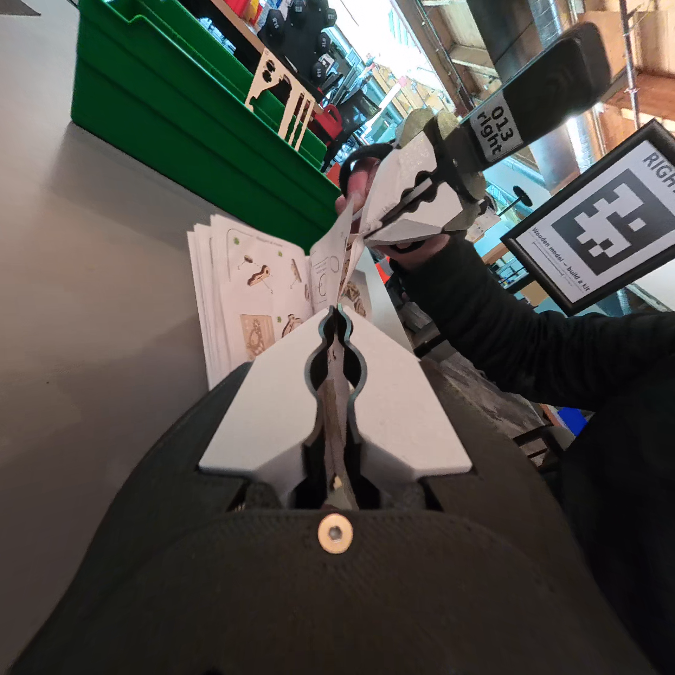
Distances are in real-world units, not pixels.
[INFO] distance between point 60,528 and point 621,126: 239 inches
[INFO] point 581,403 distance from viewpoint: 13 inches
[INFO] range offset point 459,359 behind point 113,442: 136 inches
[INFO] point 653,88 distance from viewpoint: 125 inches
